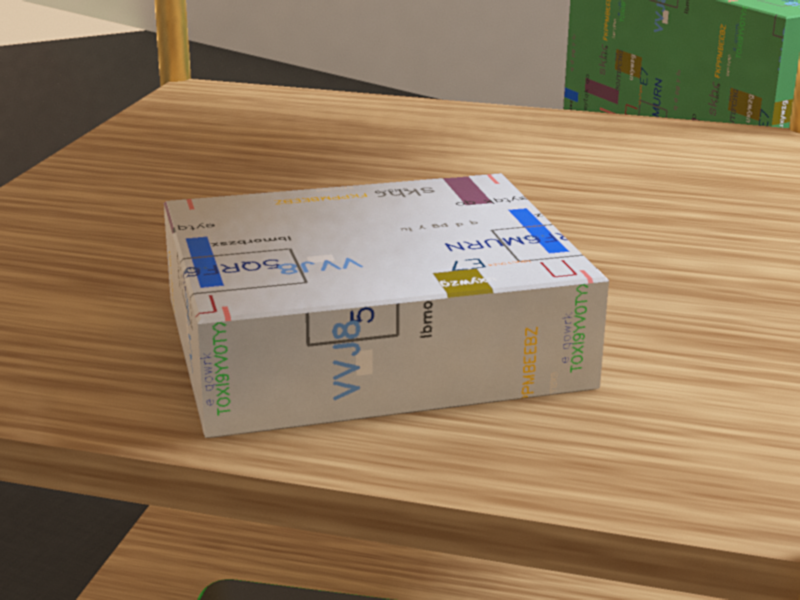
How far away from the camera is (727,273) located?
0.372 m

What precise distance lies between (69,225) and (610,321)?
17.2 centimetres

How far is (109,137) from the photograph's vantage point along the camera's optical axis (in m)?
0.482

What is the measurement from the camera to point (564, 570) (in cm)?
26.2

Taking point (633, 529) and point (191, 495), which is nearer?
point (633, 529)

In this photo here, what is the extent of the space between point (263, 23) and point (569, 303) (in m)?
4.572

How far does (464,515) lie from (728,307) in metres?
0.124

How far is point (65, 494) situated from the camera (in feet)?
2.008

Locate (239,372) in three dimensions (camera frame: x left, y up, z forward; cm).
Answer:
(3.5, -1.6, 28.1)

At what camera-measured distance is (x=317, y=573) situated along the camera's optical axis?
0.540 metres

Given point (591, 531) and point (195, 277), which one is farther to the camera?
point (195, 277)

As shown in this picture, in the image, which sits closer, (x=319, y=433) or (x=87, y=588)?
(x=319, y=433)

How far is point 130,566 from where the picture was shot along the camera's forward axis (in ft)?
1.782

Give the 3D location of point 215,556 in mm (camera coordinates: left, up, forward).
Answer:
(79, -109, 550)

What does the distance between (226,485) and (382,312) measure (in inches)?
1.98

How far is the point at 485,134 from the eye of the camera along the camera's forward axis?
0.489m

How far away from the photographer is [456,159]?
1.516ft

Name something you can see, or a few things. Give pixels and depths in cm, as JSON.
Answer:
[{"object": "box", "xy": [377, 302], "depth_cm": 28.3}]
